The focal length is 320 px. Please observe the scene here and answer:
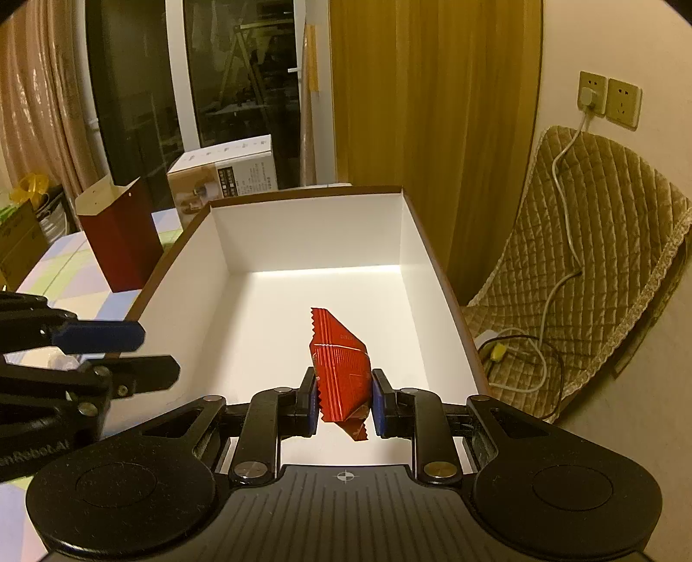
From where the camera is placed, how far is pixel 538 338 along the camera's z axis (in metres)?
0.622

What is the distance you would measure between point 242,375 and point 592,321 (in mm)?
585

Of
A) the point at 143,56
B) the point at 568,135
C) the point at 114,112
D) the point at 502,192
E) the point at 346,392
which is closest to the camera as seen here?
the point at 346,392

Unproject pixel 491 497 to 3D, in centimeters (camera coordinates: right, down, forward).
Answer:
(2.6, 3.6, 4.6)

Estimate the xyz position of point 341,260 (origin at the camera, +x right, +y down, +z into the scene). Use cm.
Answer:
(-0.4, -5.1, 43.0)

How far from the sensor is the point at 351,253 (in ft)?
1.391

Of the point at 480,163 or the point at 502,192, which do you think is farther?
the point at 502,192

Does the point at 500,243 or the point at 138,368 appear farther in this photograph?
the point at 500,243

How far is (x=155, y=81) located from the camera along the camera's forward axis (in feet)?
4.043

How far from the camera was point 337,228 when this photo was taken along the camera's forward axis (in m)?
0.400

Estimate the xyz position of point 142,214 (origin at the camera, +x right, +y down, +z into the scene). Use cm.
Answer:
(-31.9, -13.3, 42.7)

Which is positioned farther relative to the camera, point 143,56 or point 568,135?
point 143,56

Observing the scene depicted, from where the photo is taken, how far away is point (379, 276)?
1.398 feet

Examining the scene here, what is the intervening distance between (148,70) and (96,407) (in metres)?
1.942

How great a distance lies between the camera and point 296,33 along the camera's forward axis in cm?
114.5

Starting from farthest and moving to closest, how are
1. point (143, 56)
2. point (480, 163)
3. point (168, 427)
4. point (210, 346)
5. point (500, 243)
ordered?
point (143, 56) → point (500, 243) → point (480, 163) → point (210, 346) → point (168, 427)

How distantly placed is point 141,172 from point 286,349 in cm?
192.8

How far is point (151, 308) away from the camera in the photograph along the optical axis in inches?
9.54

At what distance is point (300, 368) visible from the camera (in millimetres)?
321

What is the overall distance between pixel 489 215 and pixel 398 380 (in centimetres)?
67.9

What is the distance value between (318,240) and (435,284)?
200 millimetres

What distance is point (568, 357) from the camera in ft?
1.736

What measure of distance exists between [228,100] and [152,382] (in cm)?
184.1
